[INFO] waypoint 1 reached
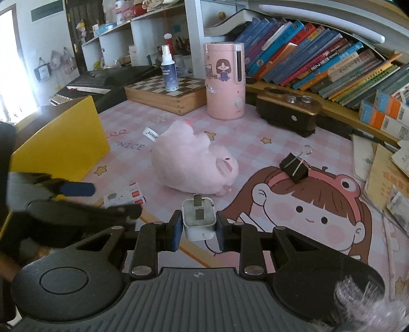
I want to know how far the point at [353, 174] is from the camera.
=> 23.5 cm.
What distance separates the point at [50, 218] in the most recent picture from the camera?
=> 9.9 cm.
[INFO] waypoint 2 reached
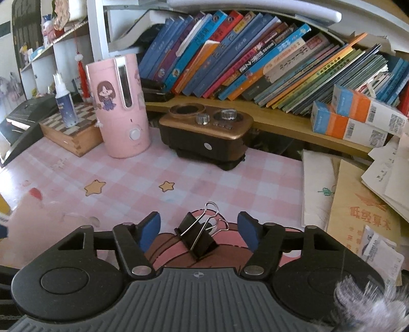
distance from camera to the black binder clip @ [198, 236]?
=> 16.5 cm.
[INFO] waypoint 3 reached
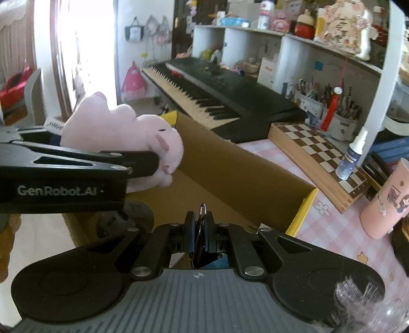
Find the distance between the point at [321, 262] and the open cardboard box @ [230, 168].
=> 21.2 cm.
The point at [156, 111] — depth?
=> 222.4 cm.
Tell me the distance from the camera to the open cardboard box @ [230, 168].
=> 26.2 cm.
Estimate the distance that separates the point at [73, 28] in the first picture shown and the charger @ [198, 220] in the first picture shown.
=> 266.8 cm.
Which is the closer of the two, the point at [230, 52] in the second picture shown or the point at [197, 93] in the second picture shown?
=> The point at [230, 52] in the second picture shown.
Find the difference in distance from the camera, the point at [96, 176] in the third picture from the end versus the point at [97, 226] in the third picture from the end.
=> 17.4 cm.
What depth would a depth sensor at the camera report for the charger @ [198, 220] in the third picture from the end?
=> 12.1 cm.
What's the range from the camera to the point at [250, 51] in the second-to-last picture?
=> 28.3 cm.
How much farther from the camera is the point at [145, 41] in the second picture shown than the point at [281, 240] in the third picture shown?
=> 28.8 cm.
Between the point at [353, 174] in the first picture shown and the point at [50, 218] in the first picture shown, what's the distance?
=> 38.0 cm.
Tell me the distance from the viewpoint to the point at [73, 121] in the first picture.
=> 25.3 cm.
